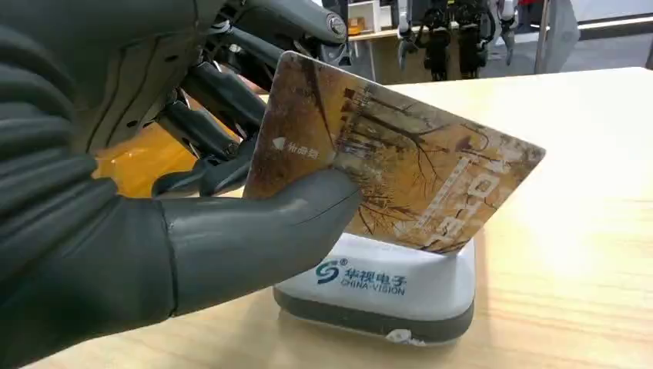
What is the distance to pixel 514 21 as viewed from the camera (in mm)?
1552

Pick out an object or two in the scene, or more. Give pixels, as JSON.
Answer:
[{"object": "card", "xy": [393, 154]}, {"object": "white sensor", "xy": [385, 289]}]

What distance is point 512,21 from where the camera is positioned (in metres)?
1.549

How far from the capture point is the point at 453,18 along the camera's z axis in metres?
1.705

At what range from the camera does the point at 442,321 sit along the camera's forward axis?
4.82 inches

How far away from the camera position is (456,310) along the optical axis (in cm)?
12.3
